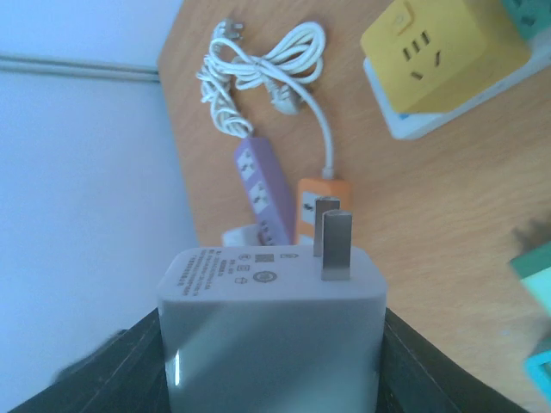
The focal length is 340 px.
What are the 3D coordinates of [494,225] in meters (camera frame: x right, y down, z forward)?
(0.164, 0.016, 0.248)

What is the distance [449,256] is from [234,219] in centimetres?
35.5

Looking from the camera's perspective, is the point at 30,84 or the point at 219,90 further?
the point at 30,84

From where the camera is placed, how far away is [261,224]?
44.3 centimetres

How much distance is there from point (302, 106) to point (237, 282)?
0.346m

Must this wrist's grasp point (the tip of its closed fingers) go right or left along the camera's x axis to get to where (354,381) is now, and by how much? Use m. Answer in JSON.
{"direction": "right", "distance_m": 0.018}

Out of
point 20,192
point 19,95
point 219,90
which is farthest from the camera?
point 19,95

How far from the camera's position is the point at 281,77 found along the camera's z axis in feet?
1.243

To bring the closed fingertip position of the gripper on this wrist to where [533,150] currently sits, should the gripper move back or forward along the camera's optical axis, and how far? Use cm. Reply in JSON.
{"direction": "forward", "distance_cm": 12.8}

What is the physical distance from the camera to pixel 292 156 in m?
0.423

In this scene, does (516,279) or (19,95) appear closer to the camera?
(516,279)

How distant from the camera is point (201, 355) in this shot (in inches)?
2.90

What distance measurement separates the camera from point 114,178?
0.698m

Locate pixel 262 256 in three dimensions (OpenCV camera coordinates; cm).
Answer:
(-0.3, 1.4, 8.8)

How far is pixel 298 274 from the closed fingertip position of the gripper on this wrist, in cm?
2.4

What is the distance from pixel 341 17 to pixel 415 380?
351 mm

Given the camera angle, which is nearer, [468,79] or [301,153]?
[468,79]

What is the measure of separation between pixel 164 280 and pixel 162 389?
2.7 cm

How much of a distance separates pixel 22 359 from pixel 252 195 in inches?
18.47

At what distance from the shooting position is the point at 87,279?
0.622 meters

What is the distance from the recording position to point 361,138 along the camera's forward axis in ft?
1.098

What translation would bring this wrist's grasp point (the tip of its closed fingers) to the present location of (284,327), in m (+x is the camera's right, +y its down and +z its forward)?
(0.002, -0.007, -0.023)

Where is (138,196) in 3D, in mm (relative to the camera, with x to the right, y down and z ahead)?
(-285, -16, 714)

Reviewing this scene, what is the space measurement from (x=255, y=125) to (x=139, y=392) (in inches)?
17.22

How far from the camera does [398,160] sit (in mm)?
305

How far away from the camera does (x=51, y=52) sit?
650mm

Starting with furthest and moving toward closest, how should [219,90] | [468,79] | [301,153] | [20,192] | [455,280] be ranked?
[20,192] > [219,90] > [301,153] > [455,280] > [468,79]
